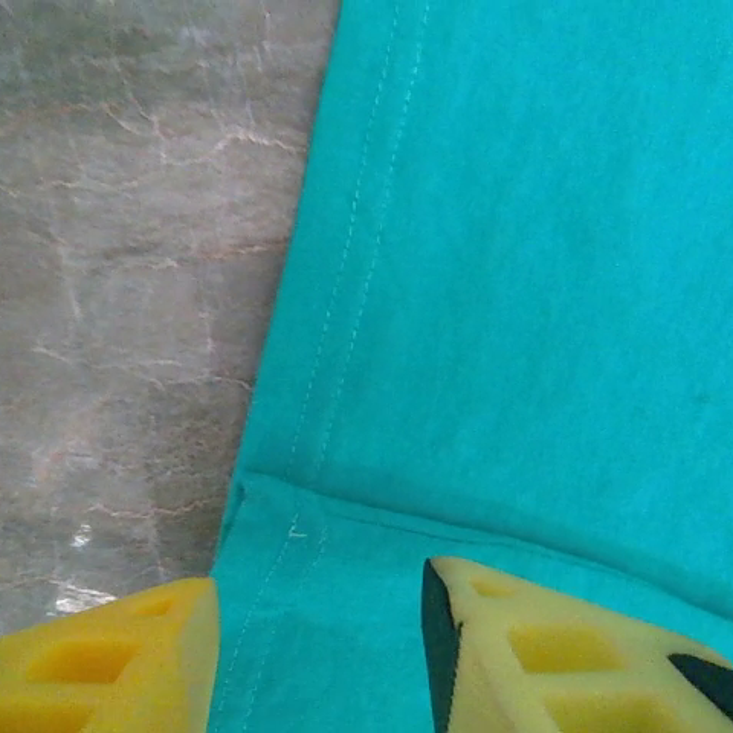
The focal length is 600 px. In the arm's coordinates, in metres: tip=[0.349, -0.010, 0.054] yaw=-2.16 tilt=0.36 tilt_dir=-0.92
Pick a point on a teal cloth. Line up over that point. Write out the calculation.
Teal cloth: at (564, 304)
Spot straight below the gripper: (299, 509)
Offset right in the image ≈ 0.059 m
Offset up in the image ≈ 0.043 m
Image right, in the arm's axes = (cos(yaw), sin(yaw)) = (cos(-2.16), sin(-2.16)) = (-0.556, -0.831)
Image up, in the arm's axes = (-sin(yaw), cos(yaw)) = (0.831, -0.556)
Move = offset right × image right + offset up × image up = 0.059 × (-0.556, -0.831) + 0.043 × (0.831, -0.556) = (0.003, -0.073) m
Target = tip + move = (0.349, -0.010) + (0.003, -0.073) = (0.352, -0.083) m
Length of the move = √(0.003² + (-0.073)²) = 0.073 m
Lined up to begin with (within 0.02 m)? 0.073 ≥ 0.02, so no
